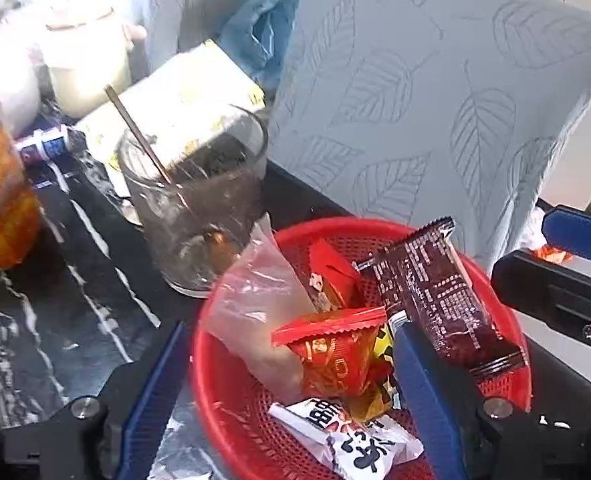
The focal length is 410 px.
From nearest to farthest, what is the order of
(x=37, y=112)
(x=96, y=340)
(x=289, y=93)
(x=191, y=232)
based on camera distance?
(x=191, y=232) → (x=96, y=340) → (x=37, y=112) → (x=289, y=93)

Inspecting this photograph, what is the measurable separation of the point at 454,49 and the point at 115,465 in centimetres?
52.0

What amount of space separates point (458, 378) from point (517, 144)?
43.0cm

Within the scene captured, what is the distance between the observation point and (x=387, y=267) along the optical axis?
0.23 meters

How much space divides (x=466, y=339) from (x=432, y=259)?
0.167 ft

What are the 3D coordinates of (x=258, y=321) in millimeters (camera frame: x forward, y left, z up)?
(188, 17, -38)

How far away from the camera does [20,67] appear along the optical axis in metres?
0.34

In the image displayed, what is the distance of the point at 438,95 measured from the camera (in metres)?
0.47

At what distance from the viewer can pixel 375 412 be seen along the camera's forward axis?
215 mm

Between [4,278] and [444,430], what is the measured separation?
0.33 metres

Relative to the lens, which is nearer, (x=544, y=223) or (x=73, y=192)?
(x=544, y=223)

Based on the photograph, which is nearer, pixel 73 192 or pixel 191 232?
pixel 191 232

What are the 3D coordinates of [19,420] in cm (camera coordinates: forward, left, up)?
(19.9, 17.4, -11.8)

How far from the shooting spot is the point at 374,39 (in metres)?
0.49

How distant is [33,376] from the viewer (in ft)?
0.73

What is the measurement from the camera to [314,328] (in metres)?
0.18

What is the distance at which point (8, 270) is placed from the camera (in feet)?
0.90

